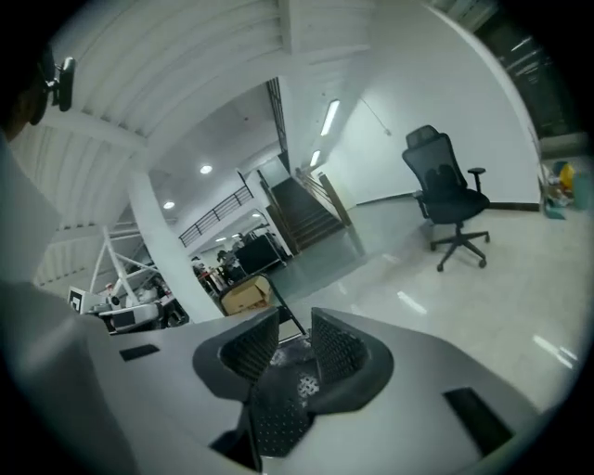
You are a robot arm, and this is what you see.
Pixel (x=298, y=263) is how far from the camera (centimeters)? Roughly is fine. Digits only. 249
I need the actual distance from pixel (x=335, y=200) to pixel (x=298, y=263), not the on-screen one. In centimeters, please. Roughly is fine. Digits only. 163
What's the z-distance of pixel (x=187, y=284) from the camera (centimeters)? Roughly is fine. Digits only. 135
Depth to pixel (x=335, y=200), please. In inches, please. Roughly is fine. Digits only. 118
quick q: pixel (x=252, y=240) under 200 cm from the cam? No.
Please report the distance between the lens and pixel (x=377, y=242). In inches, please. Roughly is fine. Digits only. 62
